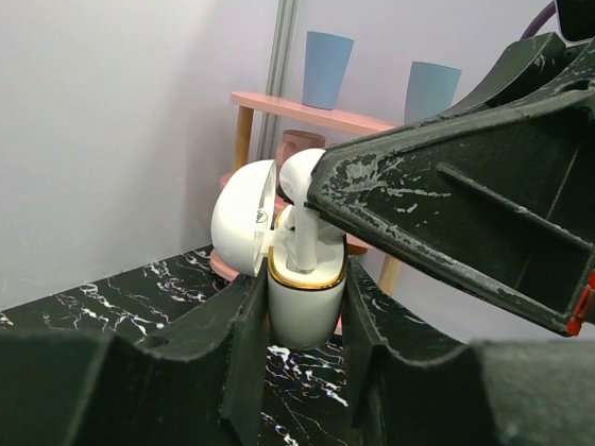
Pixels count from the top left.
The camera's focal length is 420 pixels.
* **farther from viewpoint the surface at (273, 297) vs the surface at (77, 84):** the surface at (77, 84)
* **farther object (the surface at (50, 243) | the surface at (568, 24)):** the surface at (50, 243)
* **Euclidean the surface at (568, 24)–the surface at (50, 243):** 72.5 cm
